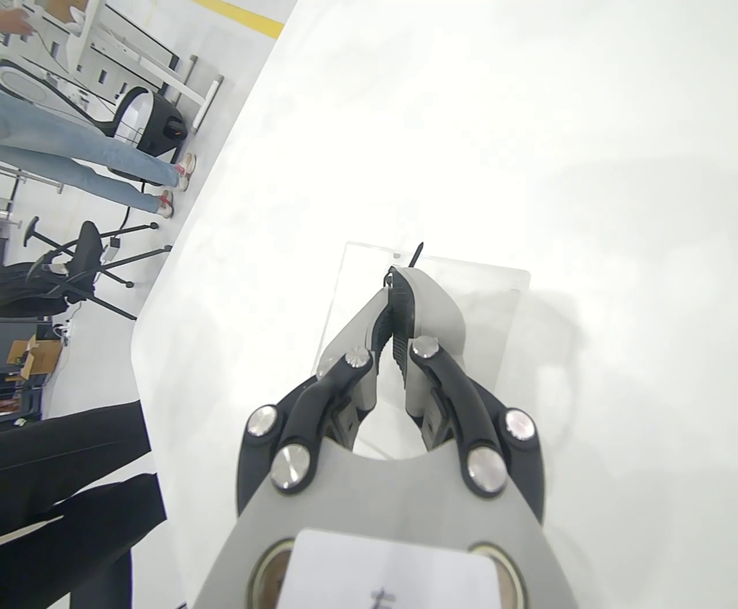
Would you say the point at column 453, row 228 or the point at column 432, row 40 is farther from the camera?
the point at column 432, row 40
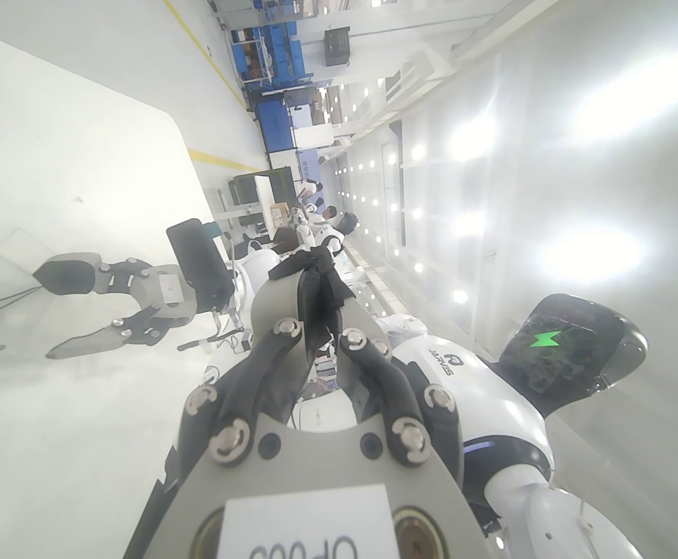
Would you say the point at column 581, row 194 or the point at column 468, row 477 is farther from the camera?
the point at column 581, row 194
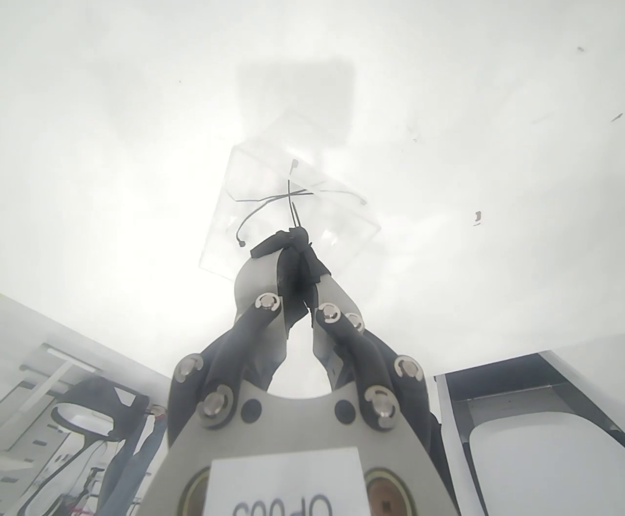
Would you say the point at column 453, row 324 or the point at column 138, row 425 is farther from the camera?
the point at column 138, row 425
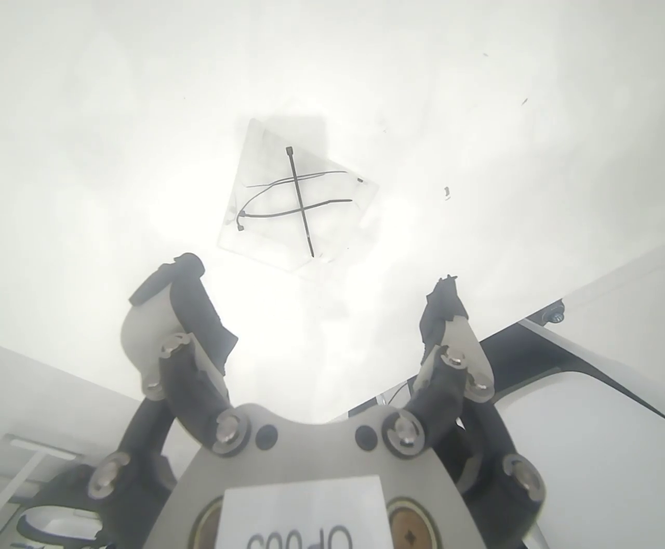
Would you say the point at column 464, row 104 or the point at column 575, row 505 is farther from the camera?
the point at column 575, row 505
